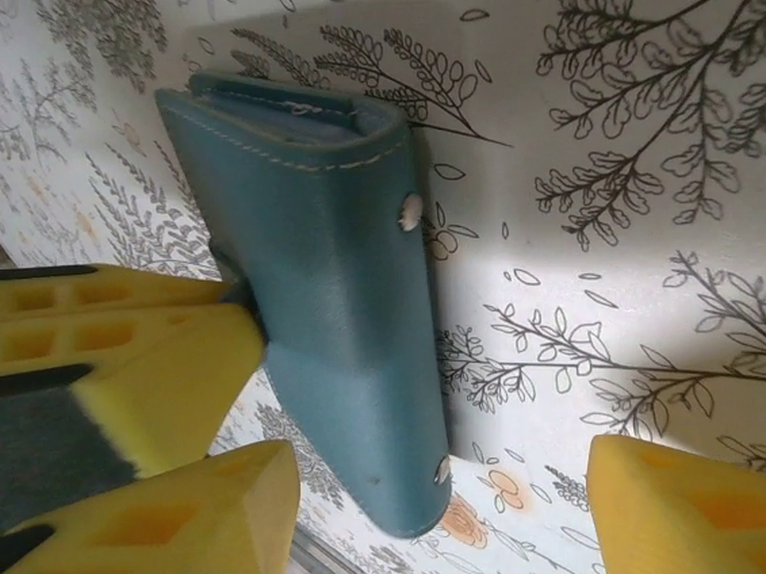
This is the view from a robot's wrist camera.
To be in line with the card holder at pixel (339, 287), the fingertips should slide 18 mm to the left.
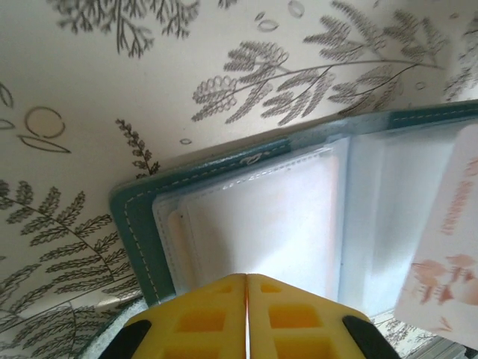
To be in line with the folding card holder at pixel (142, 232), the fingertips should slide 31 mm to the left.
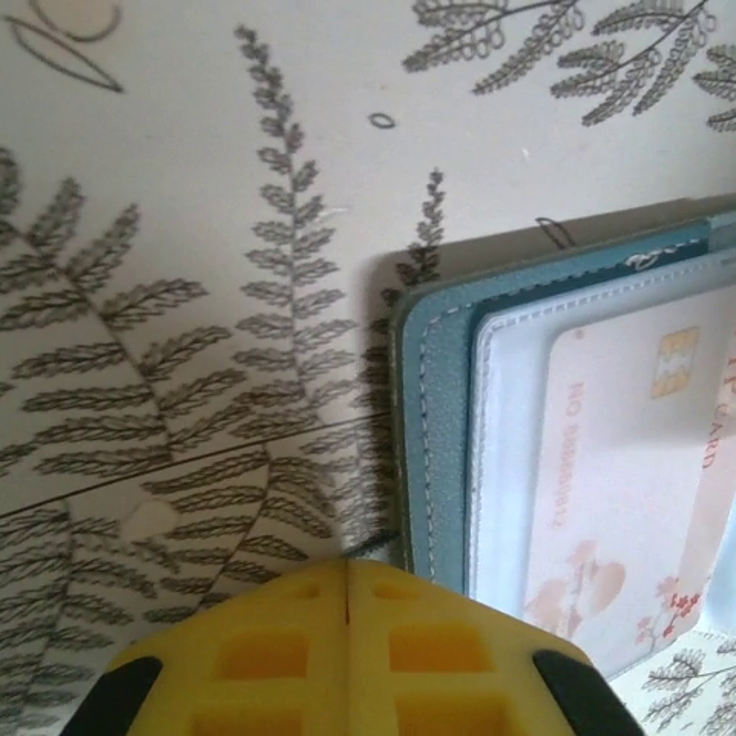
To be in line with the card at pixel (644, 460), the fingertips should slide 52 mm to the right.
